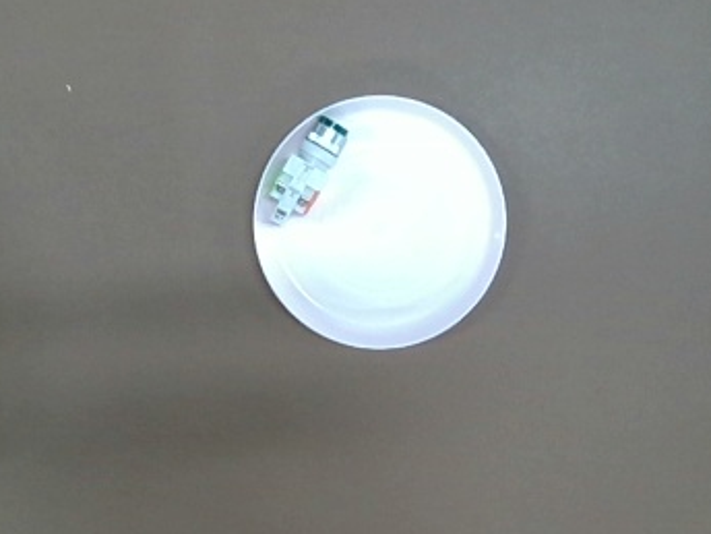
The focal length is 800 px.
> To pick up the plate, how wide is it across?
18.5 centimetres
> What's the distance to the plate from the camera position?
60.2 centimetres
